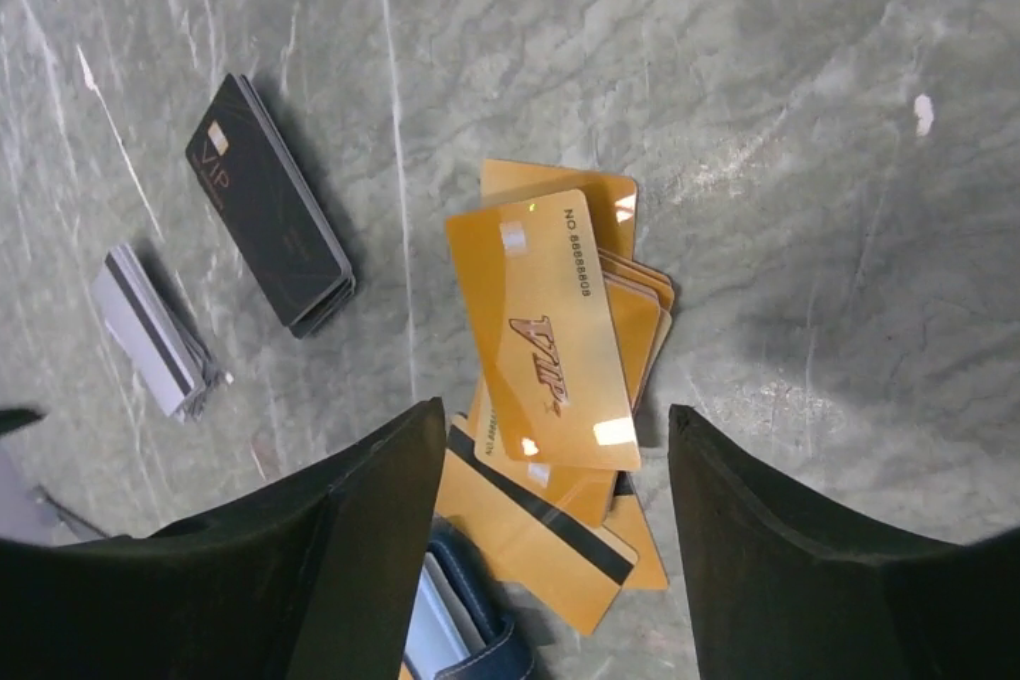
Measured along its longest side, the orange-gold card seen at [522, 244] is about 0.08 m.
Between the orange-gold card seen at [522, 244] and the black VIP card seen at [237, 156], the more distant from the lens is the black VIP card.
